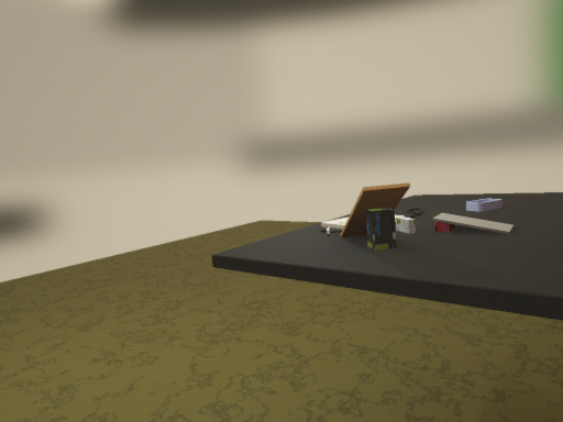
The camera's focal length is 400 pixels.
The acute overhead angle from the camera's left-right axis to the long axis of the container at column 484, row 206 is 25 degrees.
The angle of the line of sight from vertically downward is 83 degrees.
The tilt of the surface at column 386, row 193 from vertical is 56 degrees.
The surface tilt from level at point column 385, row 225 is 90 degrees.
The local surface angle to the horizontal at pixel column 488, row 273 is 0 degrees.
